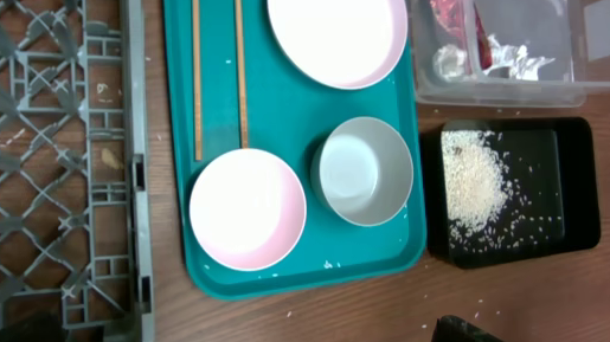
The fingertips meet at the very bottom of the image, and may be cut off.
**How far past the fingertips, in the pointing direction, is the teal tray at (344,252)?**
31 cm more.

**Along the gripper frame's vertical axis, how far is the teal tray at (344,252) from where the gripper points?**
You'd move 20 cm down.

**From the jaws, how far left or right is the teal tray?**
Should be 11 cm right.

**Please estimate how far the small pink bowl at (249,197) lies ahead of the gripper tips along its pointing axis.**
30 cm forward.

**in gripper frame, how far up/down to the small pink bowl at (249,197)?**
Move the gripper 11 cm down.

